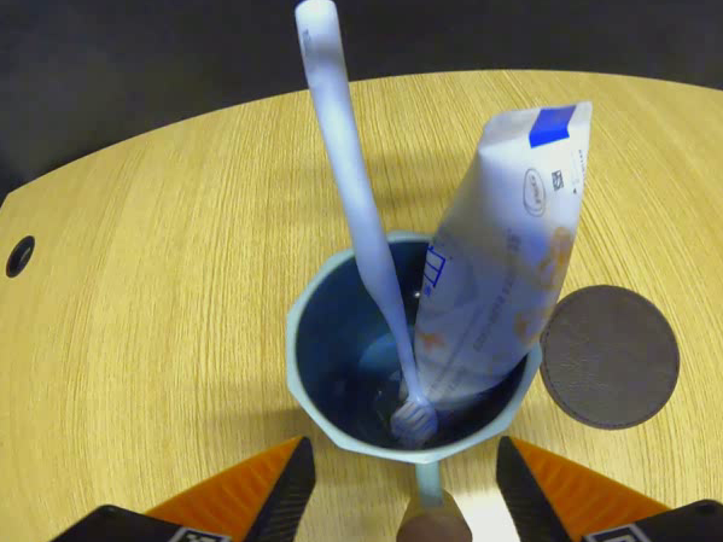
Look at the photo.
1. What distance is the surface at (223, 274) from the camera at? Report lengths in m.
Approx. 0.283 metres
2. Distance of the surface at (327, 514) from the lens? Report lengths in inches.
Approx. 7.4 inches
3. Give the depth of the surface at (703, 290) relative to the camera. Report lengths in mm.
Approx. 204 millimetres
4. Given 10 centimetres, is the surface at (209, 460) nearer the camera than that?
Nope
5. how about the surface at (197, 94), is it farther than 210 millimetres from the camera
Yep
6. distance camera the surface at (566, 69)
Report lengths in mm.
Approx. 336 millimetres
